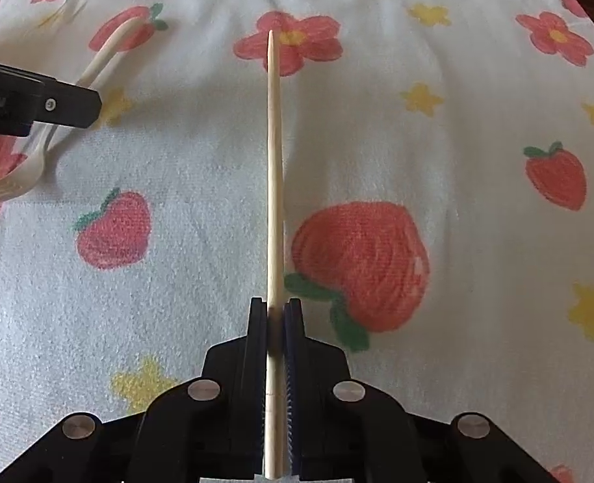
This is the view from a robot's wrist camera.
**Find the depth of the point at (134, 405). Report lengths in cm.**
Around 12.1 cm.

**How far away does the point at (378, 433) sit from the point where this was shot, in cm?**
About 7.0 cm from the camera.

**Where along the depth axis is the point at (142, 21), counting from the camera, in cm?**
The camera is 20.8 cm from the point at (142, 21).

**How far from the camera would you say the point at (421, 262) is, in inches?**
Maybe 5.4 in.

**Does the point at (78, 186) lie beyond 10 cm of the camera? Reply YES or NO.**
YES

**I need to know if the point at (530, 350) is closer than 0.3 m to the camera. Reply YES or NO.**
YES

